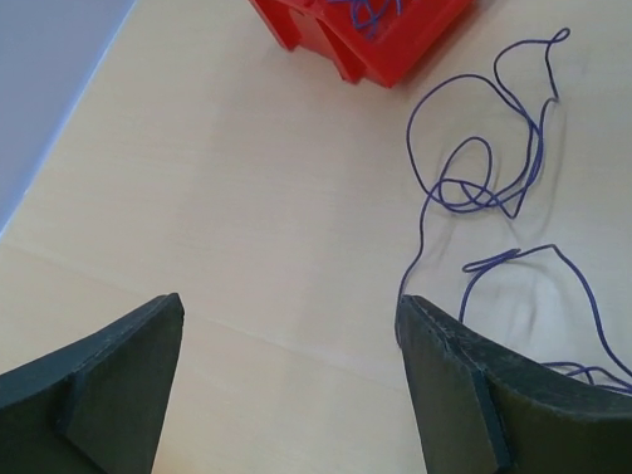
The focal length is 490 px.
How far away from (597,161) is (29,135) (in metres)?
0.566

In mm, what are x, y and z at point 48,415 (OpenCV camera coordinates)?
(-42, 28, 75)

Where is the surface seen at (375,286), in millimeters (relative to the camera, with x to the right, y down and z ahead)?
(37, 31, 308)

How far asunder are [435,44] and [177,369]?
30.5 cm

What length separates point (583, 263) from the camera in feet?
0.850

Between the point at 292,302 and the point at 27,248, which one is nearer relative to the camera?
the point at 292,302

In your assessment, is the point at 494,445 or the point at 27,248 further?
the point at 27,248

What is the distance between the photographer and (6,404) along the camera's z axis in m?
0.069

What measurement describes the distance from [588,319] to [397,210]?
129mm

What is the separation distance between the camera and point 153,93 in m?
0.520

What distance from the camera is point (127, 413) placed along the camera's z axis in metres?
0.107

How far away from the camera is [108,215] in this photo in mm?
463

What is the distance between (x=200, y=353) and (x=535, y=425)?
0.308 meters

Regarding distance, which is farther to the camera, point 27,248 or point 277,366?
point 27,248

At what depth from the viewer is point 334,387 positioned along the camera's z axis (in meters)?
0.290

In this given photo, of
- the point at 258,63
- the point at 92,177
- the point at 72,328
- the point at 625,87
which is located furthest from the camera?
the point at 92,177

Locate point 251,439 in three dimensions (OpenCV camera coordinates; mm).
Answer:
(-40, 125, 299)

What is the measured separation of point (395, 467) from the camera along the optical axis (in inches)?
10.07

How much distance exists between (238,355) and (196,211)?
13.7 cm

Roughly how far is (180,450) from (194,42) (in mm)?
409

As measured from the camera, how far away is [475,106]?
1.090 ft

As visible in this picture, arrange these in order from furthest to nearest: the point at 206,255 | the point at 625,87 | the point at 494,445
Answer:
1. the point at 206,255
2. the point at 625,87
3. the point at 494,445

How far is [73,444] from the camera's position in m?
0.082
